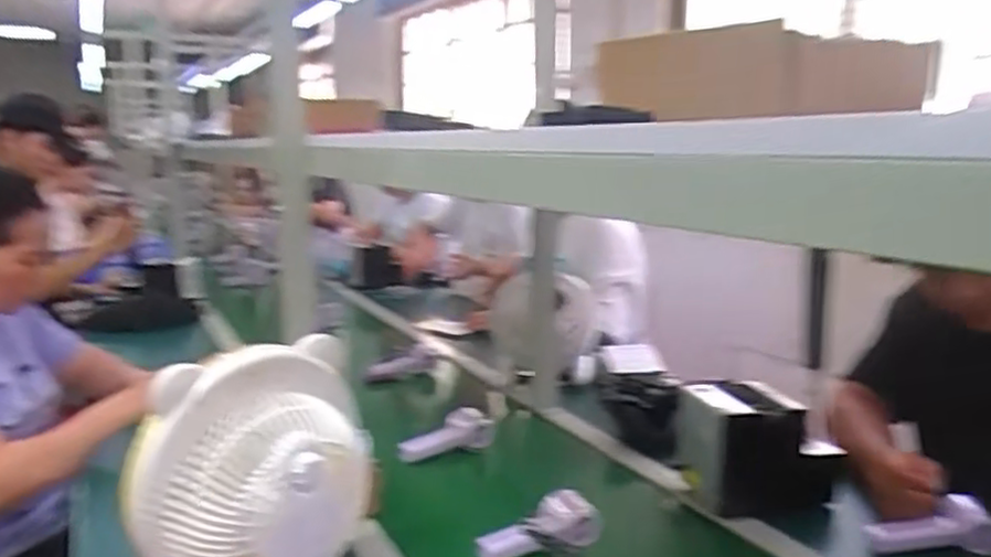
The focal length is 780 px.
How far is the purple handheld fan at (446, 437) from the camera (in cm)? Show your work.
Opposite edges: (397, 446), (495, 424)
Physical span ≈ 16.2 cm
Span in pixels = √((495 - 397)² + (446 - 424)²) = 100 px
Distance from the camera = focal length · physical span / span in pixels = 780 · 16.2 / 100 = 126.4 cm
